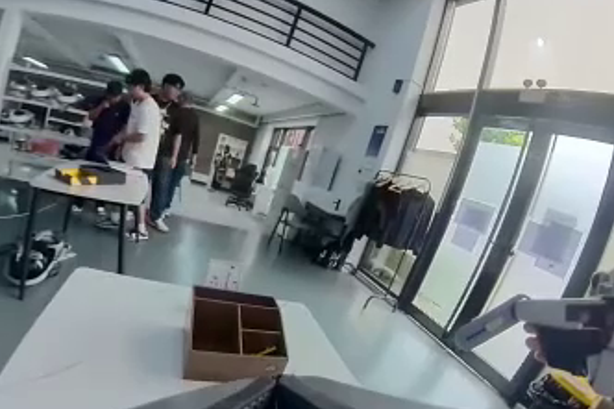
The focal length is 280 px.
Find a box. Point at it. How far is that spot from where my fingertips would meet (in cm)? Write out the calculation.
Where the fingertips would meet: at (288, 371), depth ≈ 11.0 cm
Box: at (233, 334), depth ≈ 56.9 cm
Ahead = object depth − fingertip depth = 56.9 − 11.0 = 45.9 cm
Right of the fingertips ≈ -8.2 cm
Down from the fingertips ≈ 14.0 cm
Distance = √(ahead² + right² + down²) = √(45.9² + (-8.2)² + 14.0²) = 48.7 cm
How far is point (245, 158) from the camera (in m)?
6.075
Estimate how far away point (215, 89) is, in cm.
550.7
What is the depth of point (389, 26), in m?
3.655
